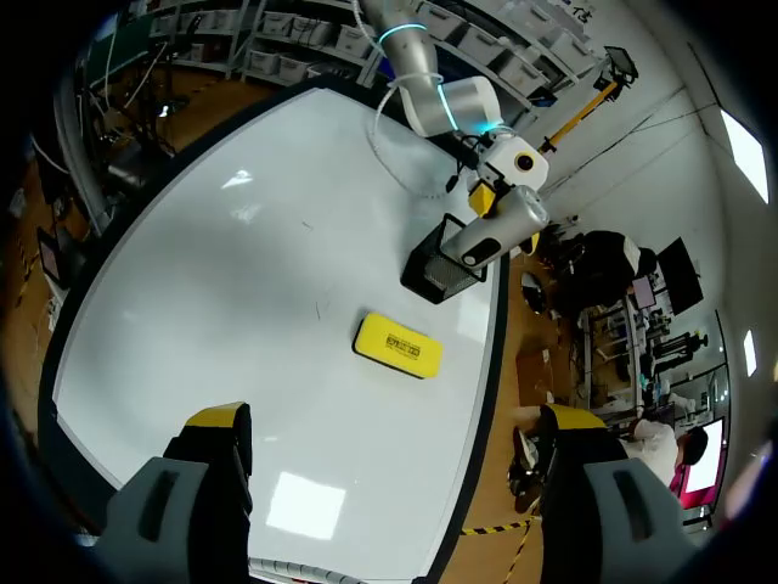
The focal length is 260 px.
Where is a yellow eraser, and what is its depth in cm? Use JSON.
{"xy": [384, 341], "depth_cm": 29.6}
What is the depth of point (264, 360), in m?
0.249
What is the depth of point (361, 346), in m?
0.284
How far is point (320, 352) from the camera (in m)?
0.283
